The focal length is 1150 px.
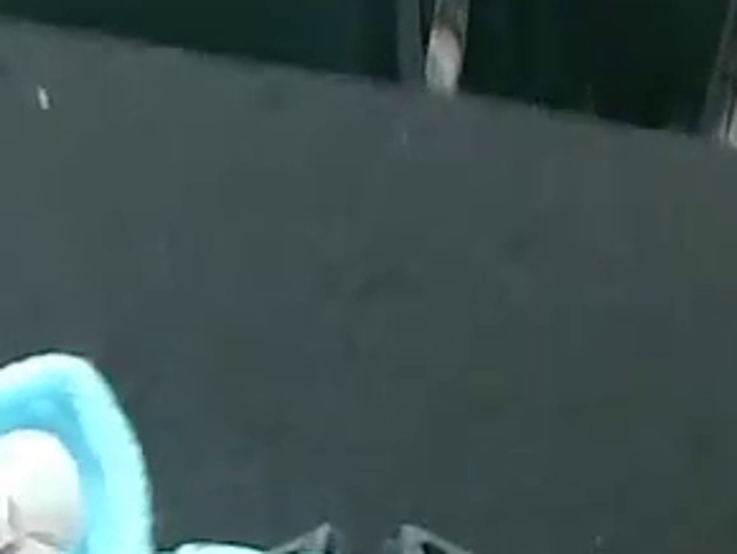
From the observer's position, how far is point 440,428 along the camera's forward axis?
1.017 ft

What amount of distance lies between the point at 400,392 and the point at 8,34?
0.778ft

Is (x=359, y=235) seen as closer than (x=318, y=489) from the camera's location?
No

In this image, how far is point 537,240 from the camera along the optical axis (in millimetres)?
368

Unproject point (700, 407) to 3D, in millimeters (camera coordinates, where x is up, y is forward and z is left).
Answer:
(-36, 315, -93)

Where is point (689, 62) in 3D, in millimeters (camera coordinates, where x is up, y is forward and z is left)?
(213, 1144, -319)

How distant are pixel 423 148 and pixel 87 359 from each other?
0.140m

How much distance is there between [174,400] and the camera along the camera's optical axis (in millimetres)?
319

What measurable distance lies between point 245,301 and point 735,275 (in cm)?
15.2

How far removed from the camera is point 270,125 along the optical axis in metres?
0.414

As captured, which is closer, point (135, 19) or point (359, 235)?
point (359, 235)

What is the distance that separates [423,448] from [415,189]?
112 mm

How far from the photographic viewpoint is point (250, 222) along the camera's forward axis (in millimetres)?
375

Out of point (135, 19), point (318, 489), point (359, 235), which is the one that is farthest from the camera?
point (135, 19)

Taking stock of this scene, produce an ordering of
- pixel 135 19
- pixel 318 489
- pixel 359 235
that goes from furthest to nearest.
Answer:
pixel 135 19 → pixel 359 235 → pixel 318 489

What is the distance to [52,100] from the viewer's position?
0.426 meters

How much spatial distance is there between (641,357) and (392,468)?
3.28 inches

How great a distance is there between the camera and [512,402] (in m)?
0.317

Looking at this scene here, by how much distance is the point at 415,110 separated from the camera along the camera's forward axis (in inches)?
16.56

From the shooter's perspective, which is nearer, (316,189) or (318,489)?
(318,489)

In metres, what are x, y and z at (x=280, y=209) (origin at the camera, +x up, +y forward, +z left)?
(0.022, 0.380, 0.028)

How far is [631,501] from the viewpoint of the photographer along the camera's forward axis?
0.291 metres
